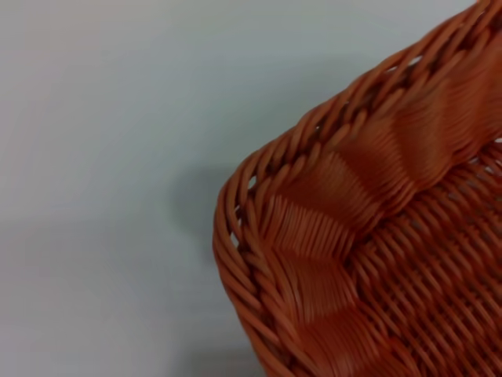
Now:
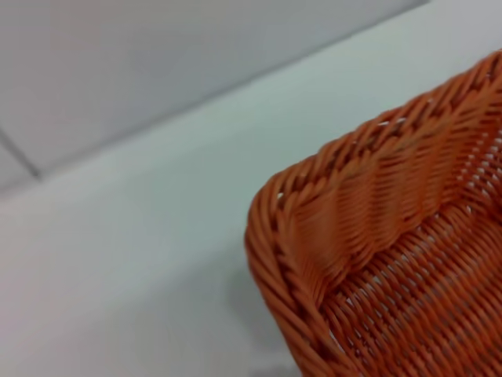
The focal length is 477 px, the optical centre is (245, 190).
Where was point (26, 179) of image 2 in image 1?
out of view
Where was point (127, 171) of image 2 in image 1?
out of view
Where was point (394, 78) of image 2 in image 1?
out of view
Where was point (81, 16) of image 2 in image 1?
out of view
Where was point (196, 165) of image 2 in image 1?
out of view
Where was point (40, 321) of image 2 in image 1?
[17, 71]
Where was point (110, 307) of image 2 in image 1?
[106, 88]
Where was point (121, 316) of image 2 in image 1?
[116, 102]
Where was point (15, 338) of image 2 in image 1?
out of view
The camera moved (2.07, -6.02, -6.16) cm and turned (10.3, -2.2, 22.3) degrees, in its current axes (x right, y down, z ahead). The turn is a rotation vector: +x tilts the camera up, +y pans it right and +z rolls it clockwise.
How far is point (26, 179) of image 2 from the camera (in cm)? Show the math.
In image 1: out of view, so can't triangulate
Estimated depth ≈ 42.1 cm
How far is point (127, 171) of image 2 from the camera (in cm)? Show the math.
In image 1: out of view, so can't triangulate
Estimated depth ≈ 40.6 cm
